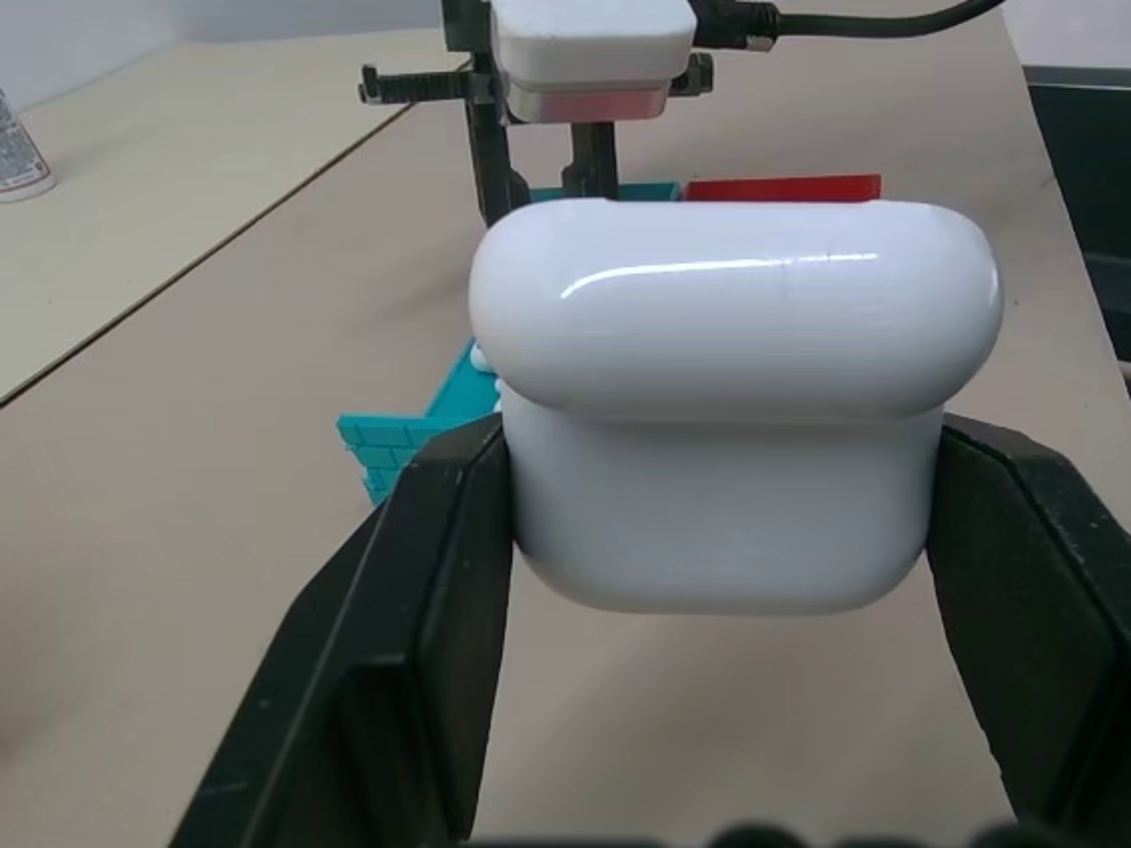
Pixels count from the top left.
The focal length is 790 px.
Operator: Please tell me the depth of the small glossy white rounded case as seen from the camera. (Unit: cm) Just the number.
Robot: 7.0
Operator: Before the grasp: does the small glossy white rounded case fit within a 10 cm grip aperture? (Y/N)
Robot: Y
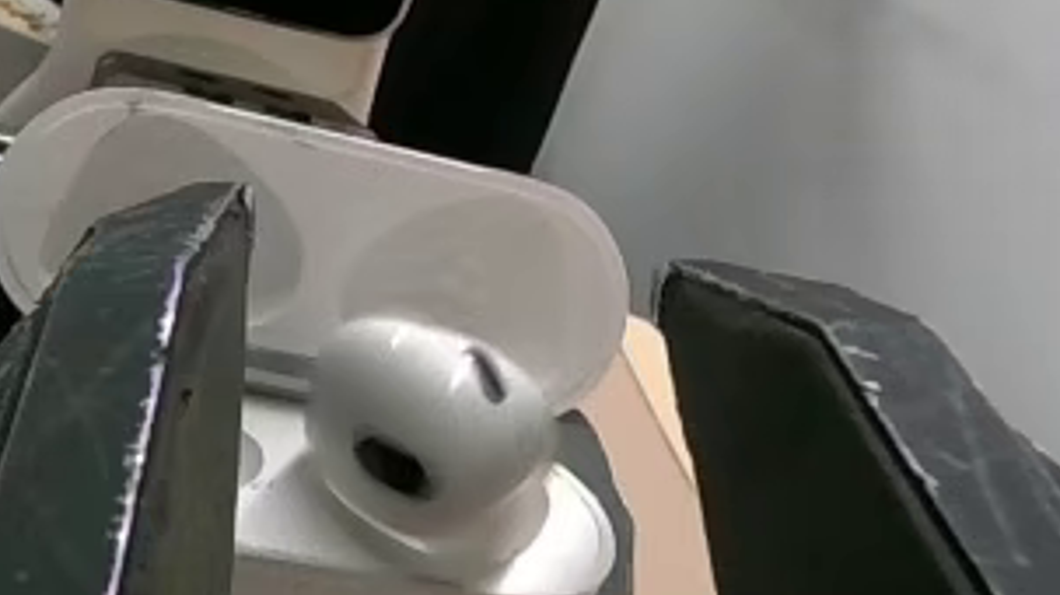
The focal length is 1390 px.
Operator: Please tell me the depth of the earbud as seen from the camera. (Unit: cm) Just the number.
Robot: 10.3
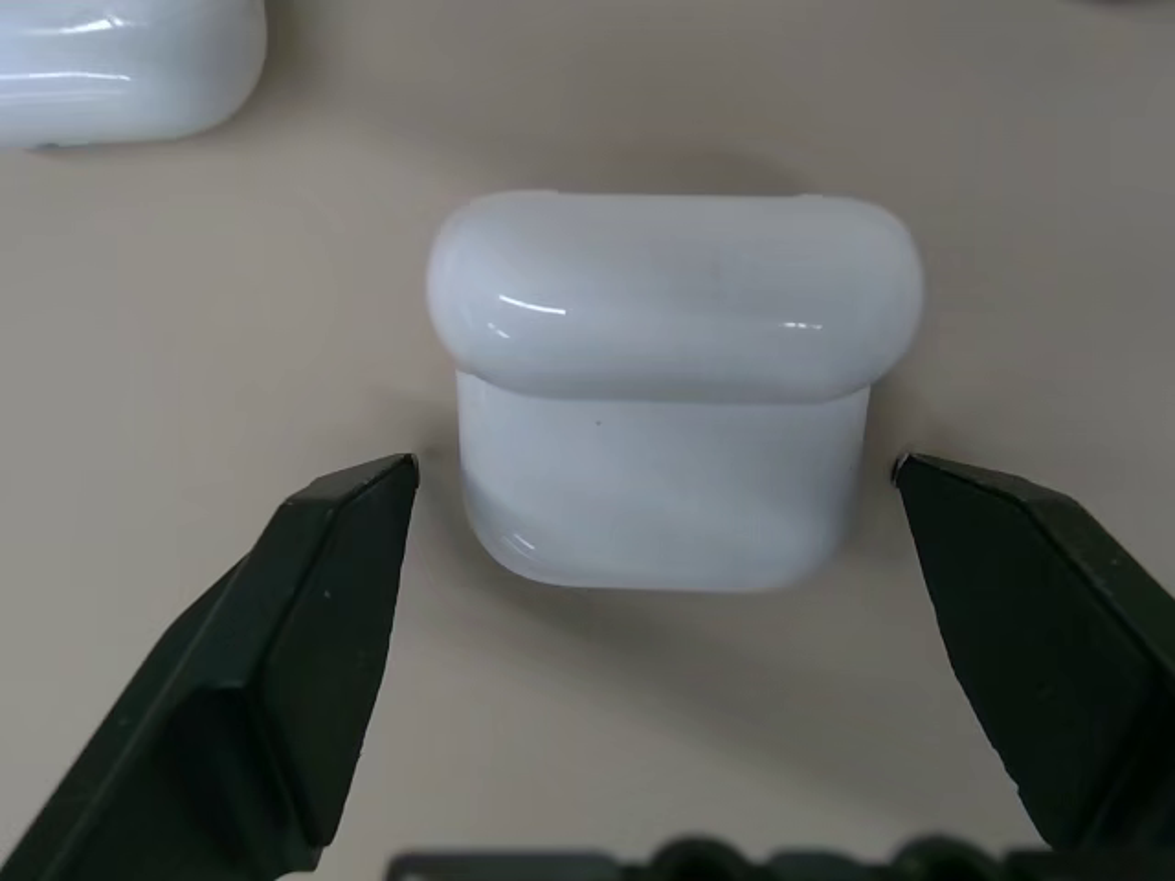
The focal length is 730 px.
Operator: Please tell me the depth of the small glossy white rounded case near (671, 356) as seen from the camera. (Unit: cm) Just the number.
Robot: 7.1
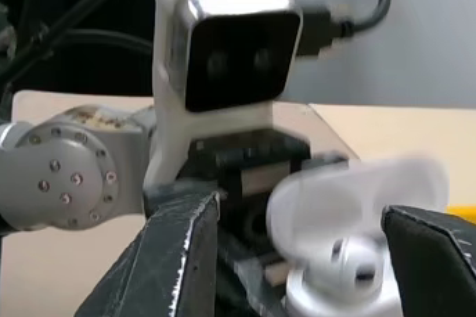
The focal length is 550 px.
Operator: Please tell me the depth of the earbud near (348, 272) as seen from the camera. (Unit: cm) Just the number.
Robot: 12.4
